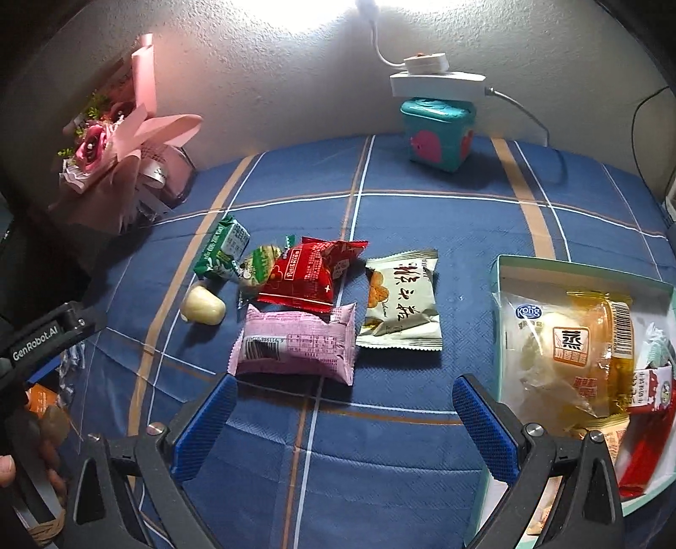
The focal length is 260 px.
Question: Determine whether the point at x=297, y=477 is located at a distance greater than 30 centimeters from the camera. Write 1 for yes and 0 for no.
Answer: 0

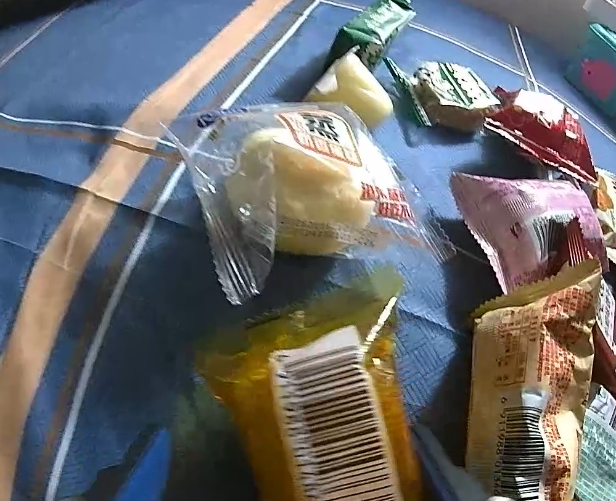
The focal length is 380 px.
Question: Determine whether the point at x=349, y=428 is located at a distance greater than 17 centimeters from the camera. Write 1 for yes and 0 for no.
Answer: 0

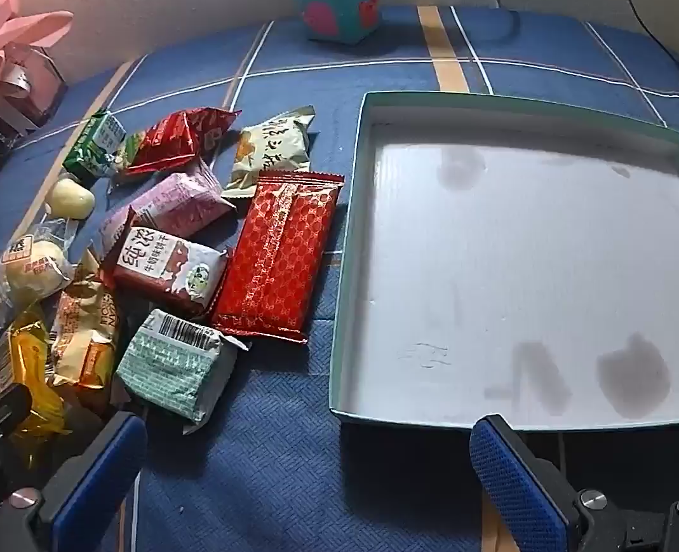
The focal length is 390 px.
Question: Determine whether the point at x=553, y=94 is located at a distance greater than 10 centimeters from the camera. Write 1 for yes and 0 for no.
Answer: 1

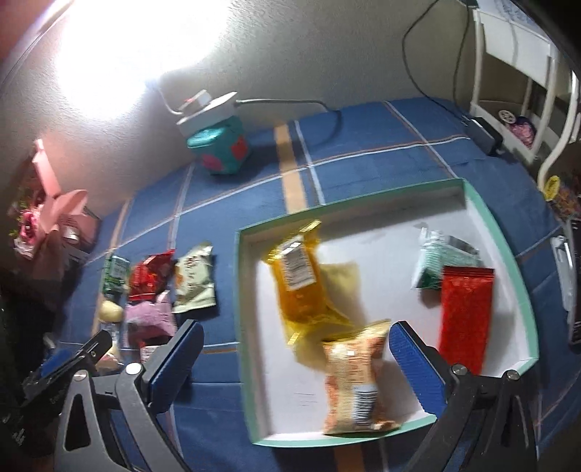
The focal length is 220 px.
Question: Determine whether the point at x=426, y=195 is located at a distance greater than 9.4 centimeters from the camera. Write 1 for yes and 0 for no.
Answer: 1

